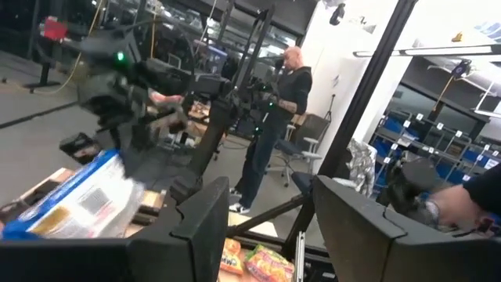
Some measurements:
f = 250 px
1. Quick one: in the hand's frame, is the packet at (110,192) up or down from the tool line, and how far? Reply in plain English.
Just 10.9 centimeters down.
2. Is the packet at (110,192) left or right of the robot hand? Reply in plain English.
Left, no doubt.
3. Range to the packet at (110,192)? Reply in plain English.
About 31.4 centimeters.
